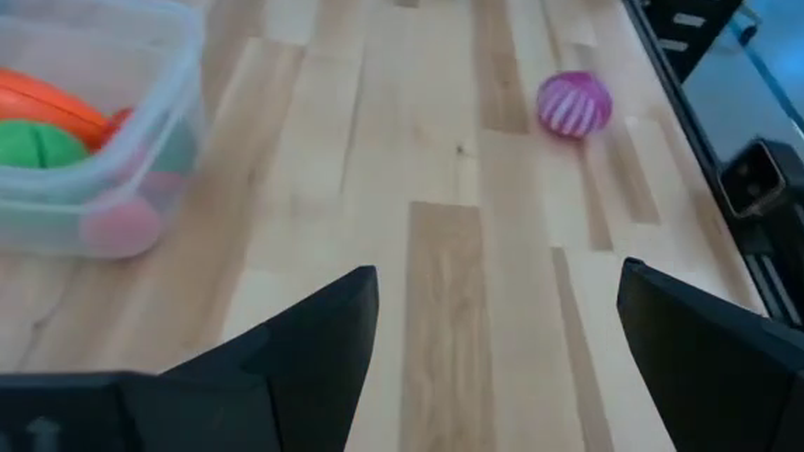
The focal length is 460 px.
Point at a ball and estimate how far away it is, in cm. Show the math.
Location: (574, 101)
Edges: (536, 105), (612, 105)
Size in pixels = 612 - 536 = 76 px
Physical size: about 5.6 cm
Depth = focal length * physical size / size in pixels = 460 * 5.6 / 76 = 33.9 cm
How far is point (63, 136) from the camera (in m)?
0.22
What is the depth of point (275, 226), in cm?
26.1
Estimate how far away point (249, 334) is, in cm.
7.0
